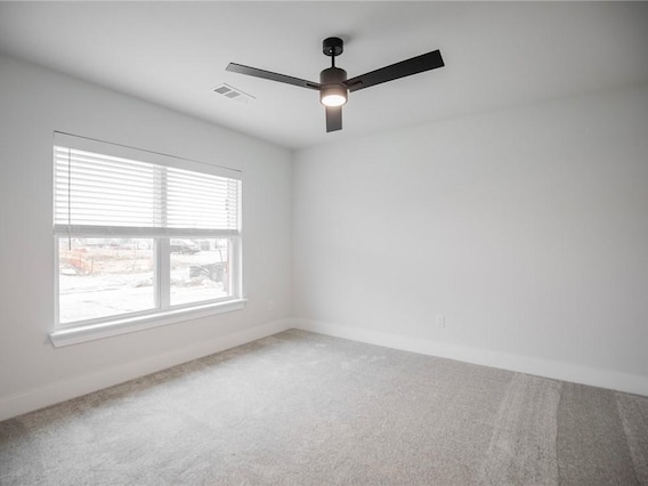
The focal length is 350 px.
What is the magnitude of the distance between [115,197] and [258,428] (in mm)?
2196

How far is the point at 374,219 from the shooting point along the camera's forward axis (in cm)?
420

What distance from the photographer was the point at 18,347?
7.75ft

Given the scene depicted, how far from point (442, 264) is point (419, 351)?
0.99 metres

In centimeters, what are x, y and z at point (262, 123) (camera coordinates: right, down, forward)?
(-66, -129, 375)

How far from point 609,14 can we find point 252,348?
12.9 ft

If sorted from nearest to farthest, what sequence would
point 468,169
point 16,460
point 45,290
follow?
point 16,460
point 45,290
point 468,169

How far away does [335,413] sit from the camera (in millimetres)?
2478

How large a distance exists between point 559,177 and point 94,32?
3722 mm

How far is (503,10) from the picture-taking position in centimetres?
198

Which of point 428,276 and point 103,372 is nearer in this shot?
point 103,372

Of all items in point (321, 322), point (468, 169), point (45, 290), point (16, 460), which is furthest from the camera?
point (321, 322)

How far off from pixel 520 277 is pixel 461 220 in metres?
0.76

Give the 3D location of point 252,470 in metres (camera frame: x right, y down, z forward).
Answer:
(-0.38, 1.21, 1.84)

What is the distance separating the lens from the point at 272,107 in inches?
130

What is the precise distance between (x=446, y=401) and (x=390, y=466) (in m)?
0.98

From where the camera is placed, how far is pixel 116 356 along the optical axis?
9.48ft

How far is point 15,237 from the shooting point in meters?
2.35

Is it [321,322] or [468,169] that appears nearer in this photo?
[468,169]

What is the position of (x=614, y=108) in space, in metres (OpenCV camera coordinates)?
(2.38, -1.10, 2.98)

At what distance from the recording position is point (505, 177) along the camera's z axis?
11.2 feet

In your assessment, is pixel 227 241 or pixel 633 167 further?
pixel 227 241

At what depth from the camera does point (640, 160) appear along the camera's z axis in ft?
9.51
